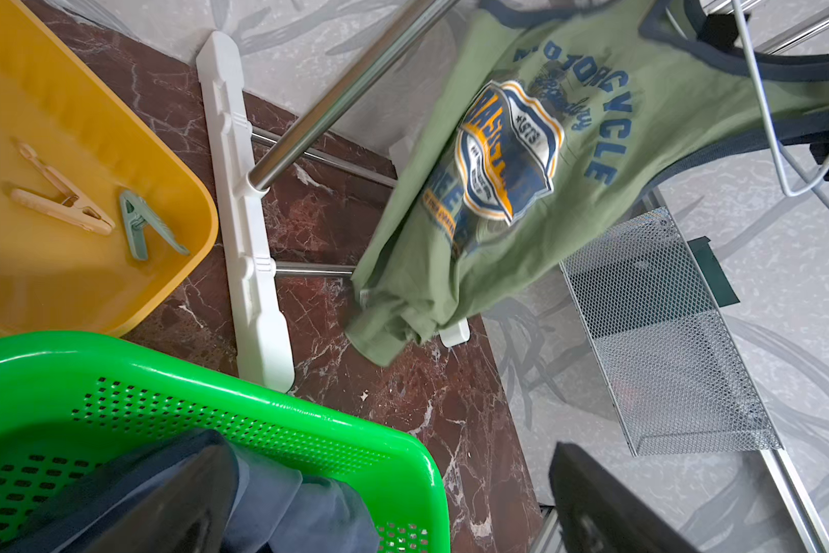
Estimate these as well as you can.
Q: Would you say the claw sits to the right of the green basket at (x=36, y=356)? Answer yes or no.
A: yes
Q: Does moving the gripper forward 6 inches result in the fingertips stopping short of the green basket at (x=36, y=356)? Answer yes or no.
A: no
